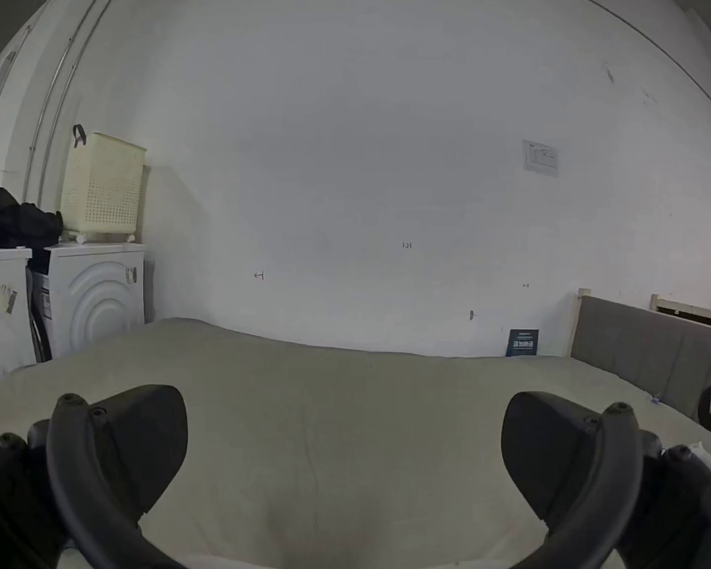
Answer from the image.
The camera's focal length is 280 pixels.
The camera sees the point at x=352, y=155 at a depth of 1142 mm.
Between the cream laundry basket near x=104, y=185 and the point at x=545, y=338, the object deeper in the scene is the point at x=545, y=338.
In camera coordinates, the point at x=442, y=230 has a depth of 1180 mm.
In this image, the depth of the point at x=356, y=25 is roughly 1036 mm.
distance from the point at x=356, y=25 to the cream laundry basket near x=104, y=185 is roughly 1466 mm
The point at x=545, y=338 lies at a distance from the point at x=316, y=172 of about 1381 mm.
The point at x=181, y=165 lies at a distance from the point at x=272, y=329 of about 948 mm.
